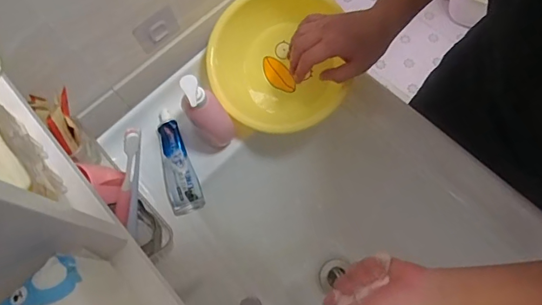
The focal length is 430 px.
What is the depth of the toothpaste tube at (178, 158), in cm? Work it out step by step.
Endpoints: (159, 114), (192, 211)
Actual size ≈ 16.2 cm
Size in pixels = √((192 - 159)² + (211 - 114)²) = 102 px
Depth = focal length × actual size / size in pixels = 430 × 16.2 / 102 = 68.3 cm
